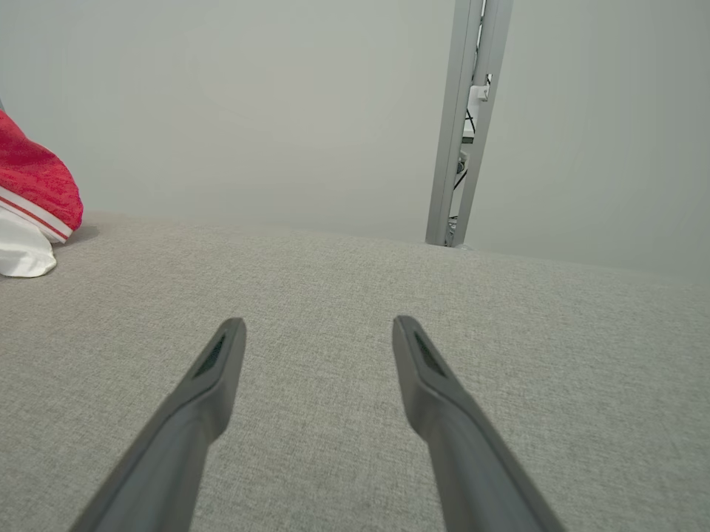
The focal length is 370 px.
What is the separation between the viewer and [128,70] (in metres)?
0.68

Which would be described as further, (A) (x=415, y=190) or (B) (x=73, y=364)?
(A) (x=415, y=190)

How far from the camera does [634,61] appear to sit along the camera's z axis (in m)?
0.52

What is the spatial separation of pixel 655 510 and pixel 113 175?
0.99m

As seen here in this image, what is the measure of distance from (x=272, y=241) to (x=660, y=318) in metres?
0.33

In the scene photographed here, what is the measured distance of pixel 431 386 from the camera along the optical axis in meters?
0.08

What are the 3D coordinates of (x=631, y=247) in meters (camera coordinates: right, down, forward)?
(0.430, -0.028, 0.614)

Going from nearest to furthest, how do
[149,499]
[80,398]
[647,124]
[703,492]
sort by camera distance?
[149,499], [703,492], [80,398], [647,124]

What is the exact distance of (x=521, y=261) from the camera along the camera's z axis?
0.36 meters

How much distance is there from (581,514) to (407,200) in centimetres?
56.8

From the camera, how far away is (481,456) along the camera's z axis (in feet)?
0.21

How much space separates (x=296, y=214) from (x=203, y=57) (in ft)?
1.05

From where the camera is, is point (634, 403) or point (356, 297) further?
point (356, 297)

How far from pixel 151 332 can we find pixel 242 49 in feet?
1.88

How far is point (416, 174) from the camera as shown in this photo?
2.119 ft

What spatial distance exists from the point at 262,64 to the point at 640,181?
0.61 m

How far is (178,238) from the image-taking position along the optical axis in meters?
0.38

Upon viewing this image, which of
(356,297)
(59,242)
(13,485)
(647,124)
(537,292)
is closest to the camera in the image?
(13,485)

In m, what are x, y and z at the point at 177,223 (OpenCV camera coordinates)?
(-0.219, -0.053, 0.433)

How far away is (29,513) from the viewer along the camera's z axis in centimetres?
12.3

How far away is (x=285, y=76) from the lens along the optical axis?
24.56 inches

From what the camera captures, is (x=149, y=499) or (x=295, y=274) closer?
(x=149, y=499)

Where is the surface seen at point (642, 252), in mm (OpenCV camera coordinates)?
(447, -20, 613)
